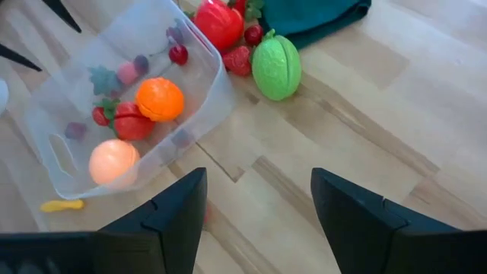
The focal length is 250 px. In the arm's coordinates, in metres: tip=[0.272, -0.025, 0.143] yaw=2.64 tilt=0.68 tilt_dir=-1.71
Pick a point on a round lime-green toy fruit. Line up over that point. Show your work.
Round lime-green toy fruit: at (276, 64)
Going straight down, the gripper lands at: (295, 193)
Offset right in the picture ≈ -0.008 m
Offset up in the picture ≈ 0.122 m
Picture right, in the arm's axes = (cos(yaw), sin(yaw)) = (cos(2.64), sin(2.64)) = (-0.877, 0.481)
Picture up, in the arm's axes = (-sin(yaw), cos(yaw)) = (-0.481, -0.877)
Move = offset right × picture right + offset up × picture up = -0.008 × (-0.877, 0.481) + 0.122 × (-0.481, -0.877) = (-0.052, -0.111) m
New position = tip + move = (0.272, -0.025) + (-0.052, -0.111) = (0.220, -0.136) m
Length of the move = √((-0.052)² + (-0.111)²) = 0.123 m
Lined up before moving (within 0.02 m)? 0.123 ≥ 0.02, so no
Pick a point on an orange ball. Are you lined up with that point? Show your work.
Orange ball: at (160, 96)
Going straight down, the gripper lands at: (295, 193)
Offset right in the picture ≈ -0.131 m
Offset up in the picture ≈ 0.099 m
Picture right, in the arm's axes = (cos(yaw), sin(yaw)) = (cos(2.64), sin(2.64)) = (-0.877, 0.481)
Picture up, in the arm's axes = (-sin(yaw), cos(yaw)) = (-0.481, -0.877)
Move = offset right × picture right + offset up × picture up = -0.131 × (-0.877, 0.481) + 0.099 × (-0.481, -0.877) = (0.067, -0.150) m
New position = tip + move = (0.272, -0.025) + (0.067, -0.150) = (0.339, -0.175) m
Length of the move = √(0.067² + (-0.150)²) = 0.164 m
Lined up (within 0.02 m)? 0.164 ≥ 0.02, so no
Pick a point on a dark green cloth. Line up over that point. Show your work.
Dark green cloth: at (303, 20)
Going straight down, the gripper lands at: (295, 193)
Offset right in the picture ≈ 0.020 m
Offset up in the picture ≈ 0.194 m
Picture right, in the arm's axes = (cos(yaw), sin(yaw)) = (cos(2.64), sin(2.64)) = (-0.877, 0.481)
Picture up, in the arm's axes = (-sin(yaw), cos(yaw)) = (-0.481, -0.877)
Move = offset right × picture right + offset up × picture up = 0.020 × (-0.877, 0.481) + 0.194 × (-0.481, -0.877) = (-0.111, -0.161) m
New position = tip + move = (0.272, -0.025) + (-0.111, -0.161) = (0.161, -0.186) m
Length of the move = √((-0.111)² + (-0.161)²) = 0.196 m
Lined up before moving (within 0.02 m)? 0.196 ≥ 0.02, so no
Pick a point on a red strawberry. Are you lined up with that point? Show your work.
Red strawberry: at (237, 57)
Going straight down, the gripper lands at: (295, 193)
Offset right in the picture ≈ -0.053 m
Offset up in the picture ≈ 0.147 m
Picture right, in the arm's axes = (cos(yaw), sin(yaw)) = (cos(2.64), sin(2.64)) = (-0.877, 0.481)
Picture up, in the arm's axes = (-sin(yaw), cos(yaw)) = (-0.481, -0.877)
Move = offset right × picture right + offset up × picture up = -0.053 × (-0.877, 0.481) + 0.147 × (-0.481, -0.877) = (-0.024, -0.154) m
New position = tip + move = (0.272, -0.025) + (-0.024, -0.154) = (0.248, -0.179) m
Length of the move = √((-0.024)² + (-0.154)²) = 0.156 m
Lined up (within 0.02 m)? 0.156 ≥ 0.02, so no
